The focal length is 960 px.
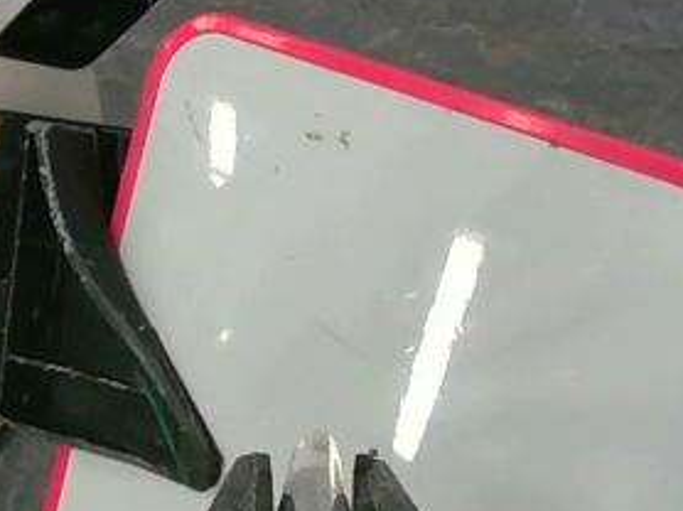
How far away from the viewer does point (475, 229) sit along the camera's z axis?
247mm

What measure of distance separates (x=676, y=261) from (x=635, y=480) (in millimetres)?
51

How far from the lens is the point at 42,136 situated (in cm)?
30.1

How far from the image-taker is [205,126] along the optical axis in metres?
0.298

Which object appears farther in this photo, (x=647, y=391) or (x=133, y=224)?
(x=133, y=224)

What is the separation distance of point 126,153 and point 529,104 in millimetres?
260

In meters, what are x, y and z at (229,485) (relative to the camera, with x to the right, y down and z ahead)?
(-0.016, 0.032, 0.132)

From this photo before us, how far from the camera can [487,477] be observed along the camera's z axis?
24.1 centimetres

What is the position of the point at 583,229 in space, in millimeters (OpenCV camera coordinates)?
(58, -6, 232)

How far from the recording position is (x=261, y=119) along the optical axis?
28.7 cm

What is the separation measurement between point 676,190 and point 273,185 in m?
0.114

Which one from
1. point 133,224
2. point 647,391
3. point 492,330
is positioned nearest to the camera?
point 647,391

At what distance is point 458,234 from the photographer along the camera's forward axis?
25.0 cm

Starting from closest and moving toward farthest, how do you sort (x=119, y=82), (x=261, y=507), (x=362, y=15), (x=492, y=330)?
(x=261, y=507), (x=492, y=330), (x=362, y=15), (x=119, y=82)

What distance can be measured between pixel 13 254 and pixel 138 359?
0.053 metres

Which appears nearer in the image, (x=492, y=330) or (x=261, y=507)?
(x=261, y=507)

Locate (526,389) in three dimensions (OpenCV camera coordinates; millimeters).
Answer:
(46, 33, 237)

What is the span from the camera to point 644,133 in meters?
0.477

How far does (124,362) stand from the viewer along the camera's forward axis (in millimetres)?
302

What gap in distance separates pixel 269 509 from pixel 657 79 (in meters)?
0.425

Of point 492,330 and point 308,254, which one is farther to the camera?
point 308,254

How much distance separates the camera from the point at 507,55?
542 mm

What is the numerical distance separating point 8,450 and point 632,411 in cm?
38.1
